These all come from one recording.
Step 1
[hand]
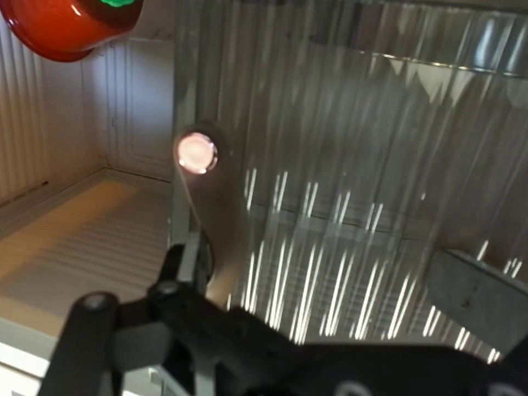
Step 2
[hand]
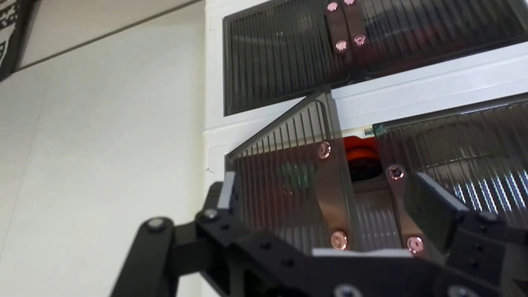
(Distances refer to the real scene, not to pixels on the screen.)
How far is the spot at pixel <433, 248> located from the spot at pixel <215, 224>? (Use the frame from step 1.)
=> Roughly 7.9 centimeters in a straight line.
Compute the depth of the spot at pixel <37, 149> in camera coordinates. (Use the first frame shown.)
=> Roughly 39.2 centimeters from the viewpoint.
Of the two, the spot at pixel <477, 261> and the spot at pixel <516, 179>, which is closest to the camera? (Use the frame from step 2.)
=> The spot at pixel <477, 261> sits closer.
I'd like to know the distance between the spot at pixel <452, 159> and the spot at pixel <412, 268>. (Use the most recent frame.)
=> It's about 28.1 centimeters.
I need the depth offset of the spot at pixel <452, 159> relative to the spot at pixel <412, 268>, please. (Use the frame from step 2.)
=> It's 23.3 centimeters farther away.
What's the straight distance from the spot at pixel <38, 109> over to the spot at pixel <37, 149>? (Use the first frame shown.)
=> About 3.9 centimeters, straight-line.
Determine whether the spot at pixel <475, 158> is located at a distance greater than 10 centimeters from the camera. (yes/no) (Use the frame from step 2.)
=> yes
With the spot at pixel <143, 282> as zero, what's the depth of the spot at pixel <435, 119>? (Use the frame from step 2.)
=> The spot at pixel <435, 119> is 25.9 centimeters farther back.
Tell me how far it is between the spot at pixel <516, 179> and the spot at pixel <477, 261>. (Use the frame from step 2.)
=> That's roughly 28.3 centimeters.
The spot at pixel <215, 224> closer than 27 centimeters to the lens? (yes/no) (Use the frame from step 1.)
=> yes
